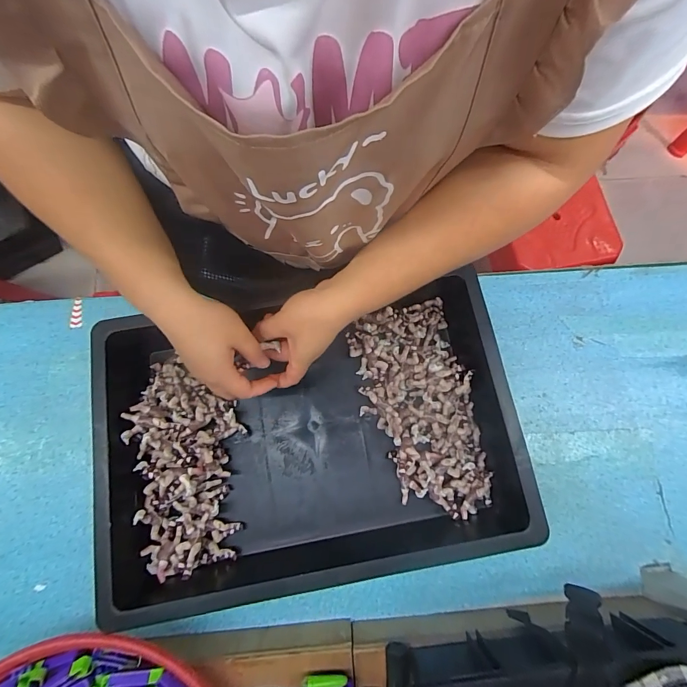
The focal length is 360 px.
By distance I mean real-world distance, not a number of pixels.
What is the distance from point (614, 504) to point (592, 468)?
48mm

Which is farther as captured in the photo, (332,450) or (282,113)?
(332,450)

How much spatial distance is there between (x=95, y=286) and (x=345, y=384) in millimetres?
1215

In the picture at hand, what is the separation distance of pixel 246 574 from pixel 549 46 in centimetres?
53.2

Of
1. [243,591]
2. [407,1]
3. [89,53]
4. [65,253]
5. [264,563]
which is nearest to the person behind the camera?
[407,1]

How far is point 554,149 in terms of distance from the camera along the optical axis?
261 millimetres

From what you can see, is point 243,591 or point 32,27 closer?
point 32,27

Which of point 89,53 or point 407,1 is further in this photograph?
point 89,53

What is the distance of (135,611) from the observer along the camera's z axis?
34.1 cm

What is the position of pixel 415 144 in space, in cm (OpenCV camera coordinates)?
(4.2, -11.7, 21.2)

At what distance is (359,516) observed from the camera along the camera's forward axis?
44.8 centimetres

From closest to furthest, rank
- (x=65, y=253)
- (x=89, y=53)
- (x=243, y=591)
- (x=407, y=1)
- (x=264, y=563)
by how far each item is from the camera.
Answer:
(x=407, y=1) → (x=89, y=53) → (x=243, y=591) → (x=264, y=563) → (x=65, y=253)

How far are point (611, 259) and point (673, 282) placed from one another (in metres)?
0.385

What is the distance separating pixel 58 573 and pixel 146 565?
13.5 cm

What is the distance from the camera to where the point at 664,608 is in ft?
1.271

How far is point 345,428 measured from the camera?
18.75 inches

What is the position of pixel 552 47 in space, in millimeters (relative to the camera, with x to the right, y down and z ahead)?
(99, -140, 171)

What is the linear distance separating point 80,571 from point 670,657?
59.6 centimetres

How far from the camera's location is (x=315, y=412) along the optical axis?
475 mm

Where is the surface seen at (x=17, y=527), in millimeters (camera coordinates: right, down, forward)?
(-400, 227, 445)

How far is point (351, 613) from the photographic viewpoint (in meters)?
0.430

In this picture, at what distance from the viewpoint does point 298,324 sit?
1.123 ft

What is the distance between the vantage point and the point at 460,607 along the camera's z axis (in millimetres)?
429
